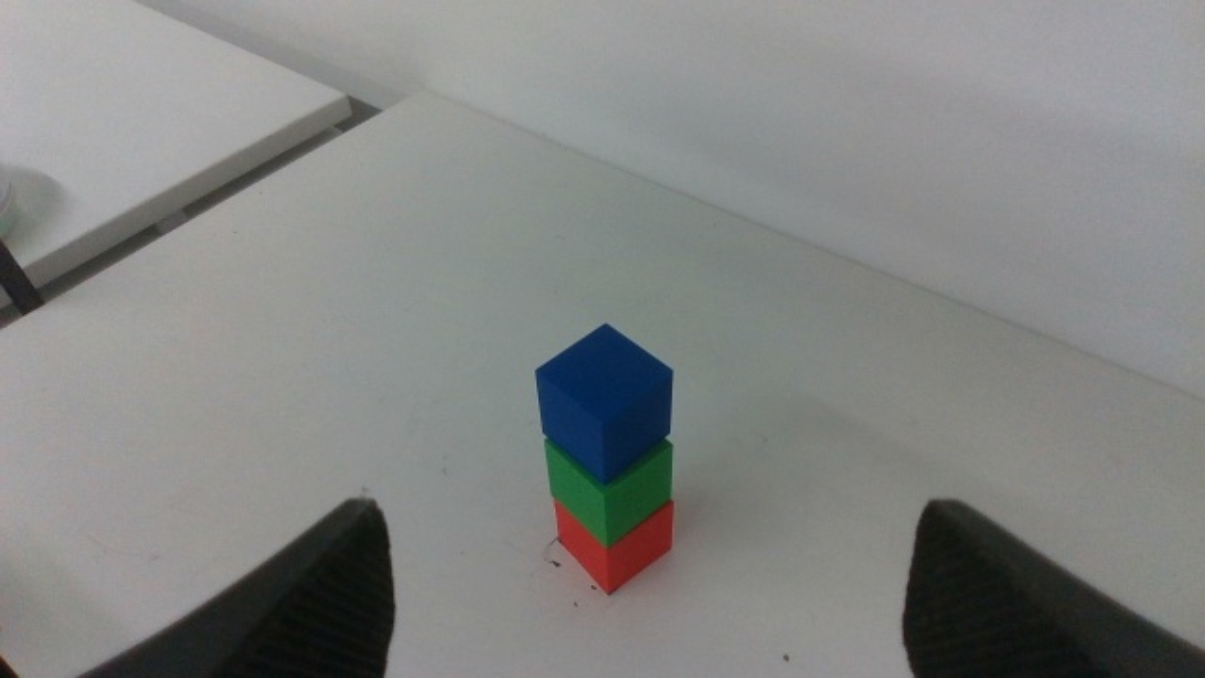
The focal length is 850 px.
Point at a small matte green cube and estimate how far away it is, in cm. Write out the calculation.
Pixel: (609, 507)
Opposite edges: (551, 492), (668, 493)
Size in pixels = sqrt((668 - 551)**2 + (493 - 492)**2) = 117 px
True size ~ 6.5 cm
Depth = focal length * true size / size in pixels = 850 * 6.5 / 117 = 47.2 cm
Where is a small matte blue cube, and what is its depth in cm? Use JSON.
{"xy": [605, 385], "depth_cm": 41.4}
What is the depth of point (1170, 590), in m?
0.515
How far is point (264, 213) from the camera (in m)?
0.773
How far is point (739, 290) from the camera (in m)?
0.697
